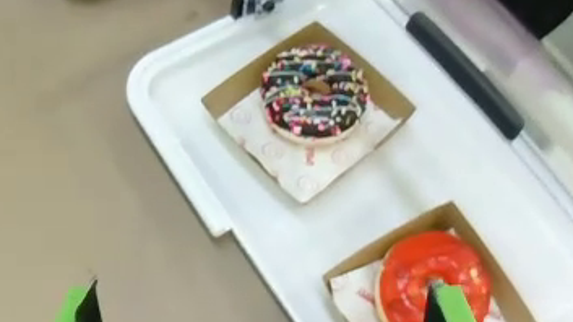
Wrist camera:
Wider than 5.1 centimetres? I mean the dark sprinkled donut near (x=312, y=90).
Yes

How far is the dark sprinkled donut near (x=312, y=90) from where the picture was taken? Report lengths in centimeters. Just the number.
51.1

